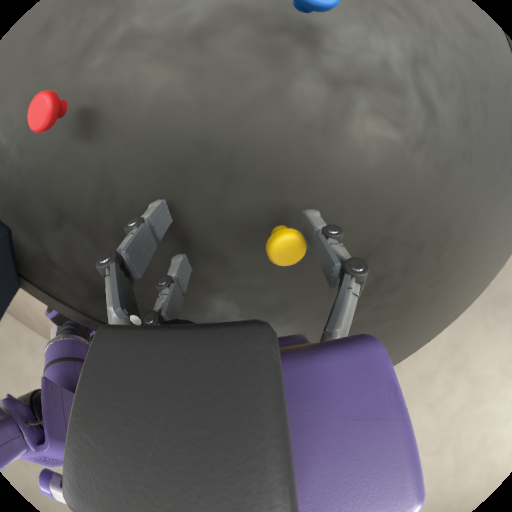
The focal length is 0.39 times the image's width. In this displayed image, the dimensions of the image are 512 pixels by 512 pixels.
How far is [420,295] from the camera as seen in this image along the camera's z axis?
32.2 centimetres

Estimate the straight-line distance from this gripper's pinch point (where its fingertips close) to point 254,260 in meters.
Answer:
0.055

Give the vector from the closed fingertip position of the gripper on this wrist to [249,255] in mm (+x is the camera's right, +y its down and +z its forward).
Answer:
(7, 15, 45)

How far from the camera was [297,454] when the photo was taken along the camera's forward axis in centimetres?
2.3

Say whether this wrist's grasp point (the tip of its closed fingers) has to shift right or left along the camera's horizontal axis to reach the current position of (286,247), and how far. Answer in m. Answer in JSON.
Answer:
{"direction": "right", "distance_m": 0.035}

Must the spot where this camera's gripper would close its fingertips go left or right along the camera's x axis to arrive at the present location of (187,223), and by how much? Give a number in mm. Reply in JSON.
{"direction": "left", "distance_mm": 47}

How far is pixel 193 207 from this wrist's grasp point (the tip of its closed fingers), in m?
0.047

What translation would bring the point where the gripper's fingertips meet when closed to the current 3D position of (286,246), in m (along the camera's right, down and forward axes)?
(0.034, 0.009, -0.012)

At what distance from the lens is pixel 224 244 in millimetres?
186

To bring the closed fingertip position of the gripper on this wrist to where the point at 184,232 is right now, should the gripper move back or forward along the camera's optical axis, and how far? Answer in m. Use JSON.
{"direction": "forward", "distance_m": 0.019}

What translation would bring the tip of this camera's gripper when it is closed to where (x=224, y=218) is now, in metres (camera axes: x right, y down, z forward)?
(-0.014, -0.017, 0.017)

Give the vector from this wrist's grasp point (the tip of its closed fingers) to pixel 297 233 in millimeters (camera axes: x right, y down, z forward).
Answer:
(42, -1, -13)

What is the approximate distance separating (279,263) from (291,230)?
0.087 feet

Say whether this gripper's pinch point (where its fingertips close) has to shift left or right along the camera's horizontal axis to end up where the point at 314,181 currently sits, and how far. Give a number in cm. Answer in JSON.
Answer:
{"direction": "right", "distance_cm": 6.2}

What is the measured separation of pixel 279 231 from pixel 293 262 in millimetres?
27

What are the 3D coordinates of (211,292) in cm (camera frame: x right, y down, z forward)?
(-5.1, 4.2, 22.4)

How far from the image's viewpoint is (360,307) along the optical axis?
29.5cm

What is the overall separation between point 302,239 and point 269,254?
0.085 feet

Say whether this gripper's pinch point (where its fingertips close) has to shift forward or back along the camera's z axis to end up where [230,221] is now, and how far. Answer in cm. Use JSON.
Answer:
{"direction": "forward", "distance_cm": 1.9}

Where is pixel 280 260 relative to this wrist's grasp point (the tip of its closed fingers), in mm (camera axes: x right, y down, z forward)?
(31, 19, -5)
